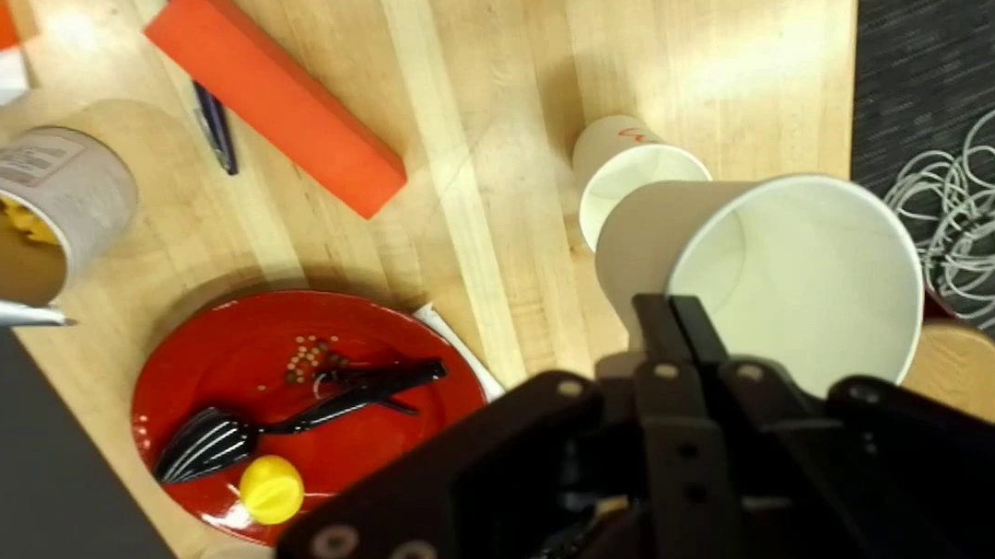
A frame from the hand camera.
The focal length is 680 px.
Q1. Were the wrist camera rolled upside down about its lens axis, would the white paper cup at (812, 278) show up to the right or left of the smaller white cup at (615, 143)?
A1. left

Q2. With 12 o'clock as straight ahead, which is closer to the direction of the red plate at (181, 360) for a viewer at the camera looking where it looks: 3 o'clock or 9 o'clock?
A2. 9 o'clock

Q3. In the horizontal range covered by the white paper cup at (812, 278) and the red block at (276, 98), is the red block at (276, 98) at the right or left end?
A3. left

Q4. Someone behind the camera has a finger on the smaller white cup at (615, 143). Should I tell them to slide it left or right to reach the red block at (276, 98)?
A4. left

